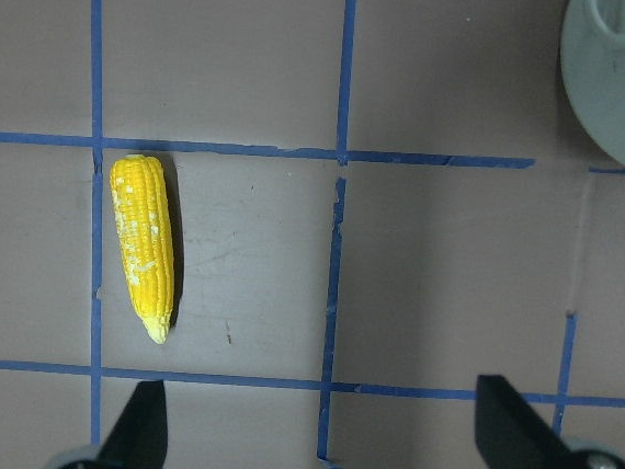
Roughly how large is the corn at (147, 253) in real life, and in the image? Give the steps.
True span ≈ 18.2 cm
Opposite edges: (133, 154), (160, 343)
Span in the image = sqrt((160 - 133)^2 + (343 - 154)^2) = 191 px
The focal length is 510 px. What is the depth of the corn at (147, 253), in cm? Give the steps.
Depth = focal length * true span / span in the image = 510 * 18.2 / 191 = 48.6 cm
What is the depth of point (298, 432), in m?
0.532
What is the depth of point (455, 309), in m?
0.507
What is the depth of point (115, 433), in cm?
12.0
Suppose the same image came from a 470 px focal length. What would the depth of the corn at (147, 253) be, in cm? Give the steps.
Depth = focal length * true span / span in the image = 470 * 18.2 / 191 = 44.8 cm
